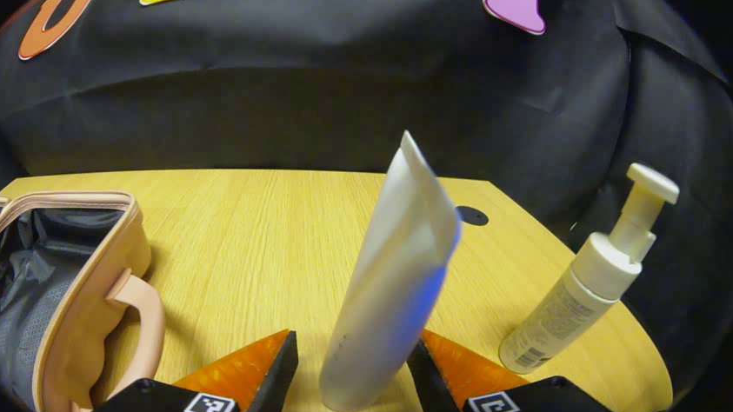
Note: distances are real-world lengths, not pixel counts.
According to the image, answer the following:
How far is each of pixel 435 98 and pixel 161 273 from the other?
0.460 metres

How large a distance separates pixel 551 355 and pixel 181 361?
0.839ft

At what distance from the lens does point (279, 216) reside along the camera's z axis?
0.310 m

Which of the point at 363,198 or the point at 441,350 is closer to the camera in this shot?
the point at 441,350

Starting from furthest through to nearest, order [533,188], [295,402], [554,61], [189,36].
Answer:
1. [533,188]
2. [554,61]
3. [189,36]
4. [295,402]

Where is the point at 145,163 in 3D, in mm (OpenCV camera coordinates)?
(-377, -89, 363)

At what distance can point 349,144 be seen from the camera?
1.443ft

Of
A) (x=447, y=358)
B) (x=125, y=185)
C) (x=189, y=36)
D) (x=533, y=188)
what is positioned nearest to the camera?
(x=447, y=358)

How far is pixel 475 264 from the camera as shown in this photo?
0.929 feet

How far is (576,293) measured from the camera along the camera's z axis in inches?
4.66

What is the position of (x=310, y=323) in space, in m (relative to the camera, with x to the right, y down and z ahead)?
(-0.041, 0.099, 0.187)

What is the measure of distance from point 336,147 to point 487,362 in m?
0.402

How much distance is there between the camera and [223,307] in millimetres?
182

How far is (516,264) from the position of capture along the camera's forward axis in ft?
0.962

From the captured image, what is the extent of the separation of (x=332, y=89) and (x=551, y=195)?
56.9 centimetres

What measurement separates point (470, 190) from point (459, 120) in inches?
5.65

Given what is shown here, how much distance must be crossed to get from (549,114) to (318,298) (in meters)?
0.564

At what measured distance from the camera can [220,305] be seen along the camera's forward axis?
0.183 m

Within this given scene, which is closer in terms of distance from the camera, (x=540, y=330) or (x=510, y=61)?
(x=540, y=330)

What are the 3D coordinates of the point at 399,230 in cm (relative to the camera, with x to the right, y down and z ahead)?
(0.9, 0.8, 7.9)

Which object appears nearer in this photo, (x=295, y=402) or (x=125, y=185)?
(x=295, y=402)

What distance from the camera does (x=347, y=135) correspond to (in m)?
0.429

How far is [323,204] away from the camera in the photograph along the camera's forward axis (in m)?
0.350
